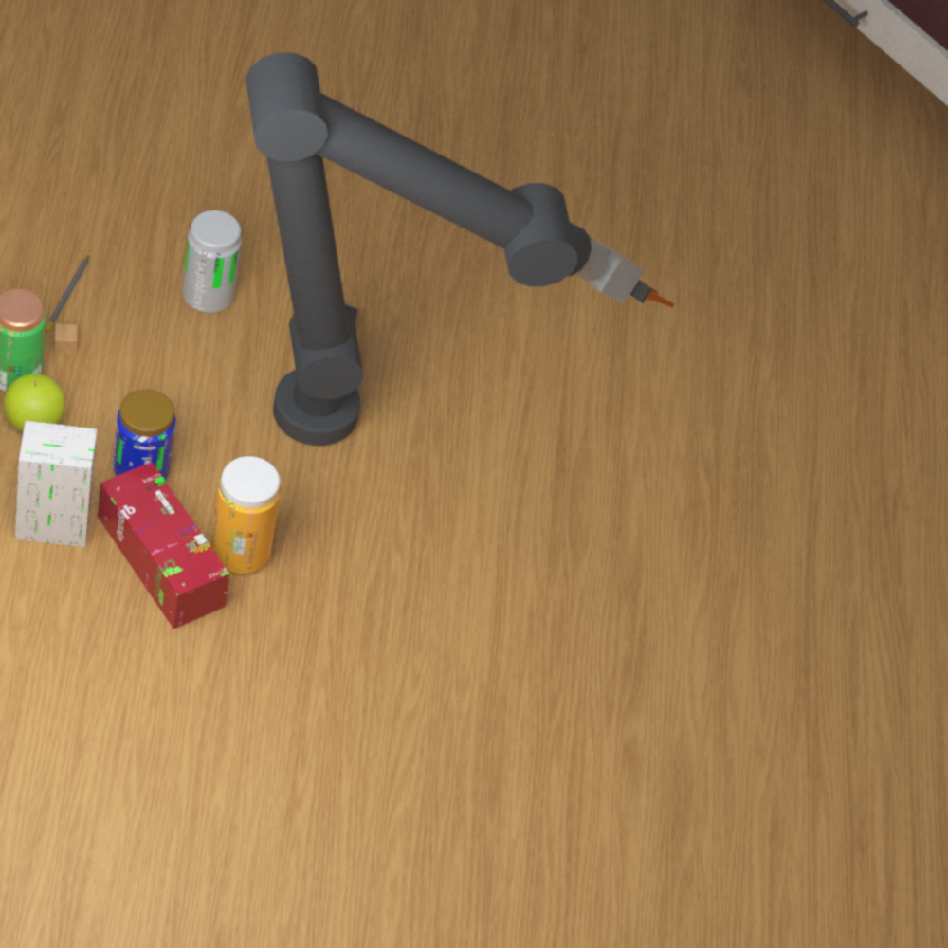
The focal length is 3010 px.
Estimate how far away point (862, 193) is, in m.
4.295
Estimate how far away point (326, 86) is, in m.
4.268
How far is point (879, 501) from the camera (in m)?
3.950
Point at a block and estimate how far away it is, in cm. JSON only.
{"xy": [65, 338], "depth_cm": 387.9}
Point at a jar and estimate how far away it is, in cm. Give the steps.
Pixel: (144, 432)
Endpoints: (141, 464), (149, 390)
Size in the image = √((149 - 141)² + (464 - 390)²) = 74 px
Actual size ≈ 9.3 cm
Depth = focal length · actual size / size in the image = 3010 · 9.3 / 74 = 378.3 cm
